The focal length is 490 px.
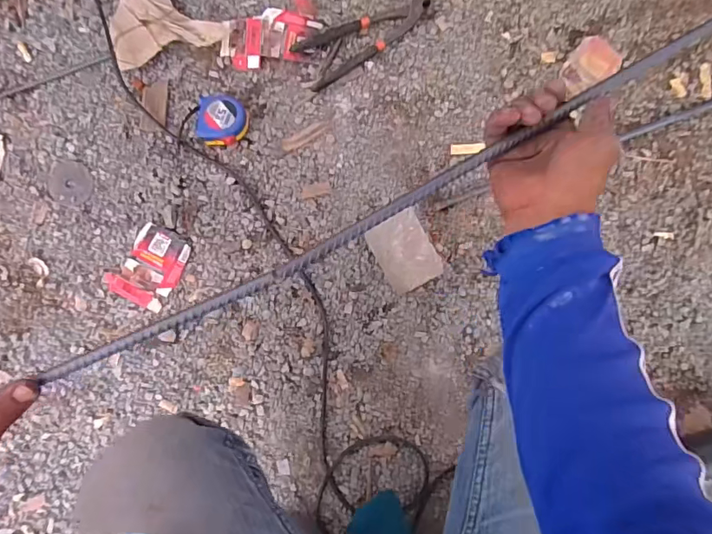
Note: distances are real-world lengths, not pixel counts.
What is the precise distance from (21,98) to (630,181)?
0.92m

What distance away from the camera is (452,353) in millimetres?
699

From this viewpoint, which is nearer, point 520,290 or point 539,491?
point 539,491

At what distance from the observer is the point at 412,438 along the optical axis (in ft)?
2.24

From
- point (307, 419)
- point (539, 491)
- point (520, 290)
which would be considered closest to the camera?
point (539, 491)

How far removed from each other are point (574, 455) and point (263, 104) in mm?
624

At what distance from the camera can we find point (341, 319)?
0.71 meters

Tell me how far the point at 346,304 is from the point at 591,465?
0.45m

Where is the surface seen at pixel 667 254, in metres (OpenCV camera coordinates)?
(0.443, -0.018, 0.706)

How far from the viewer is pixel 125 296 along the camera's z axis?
2.310 feet

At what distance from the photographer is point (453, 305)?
70.1 centimetres

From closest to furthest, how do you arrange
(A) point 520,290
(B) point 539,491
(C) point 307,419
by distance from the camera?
(B) point 539,491 → (A) point 520,290 → (C) point 307,419

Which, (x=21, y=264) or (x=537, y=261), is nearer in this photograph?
(x=537, y=261)

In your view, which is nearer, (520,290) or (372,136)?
(520,290)

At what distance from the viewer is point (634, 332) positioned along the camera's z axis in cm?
70.4

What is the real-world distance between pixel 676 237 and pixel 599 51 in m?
0.29

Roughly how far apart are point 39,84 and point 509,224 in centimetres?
74.5

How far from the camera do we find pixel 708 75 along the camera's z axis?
72.9cm

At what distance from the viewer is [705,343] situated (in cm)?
69.5

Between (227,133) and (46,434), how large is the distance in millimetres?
494

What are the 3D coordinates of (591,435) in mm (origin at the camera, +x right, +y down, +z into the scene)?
(141, 101, 296)

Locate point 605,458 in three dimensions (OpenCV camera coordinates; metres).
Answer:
(0.144, 0.110, 0.287)

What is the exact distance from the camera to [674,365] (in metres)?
0.70
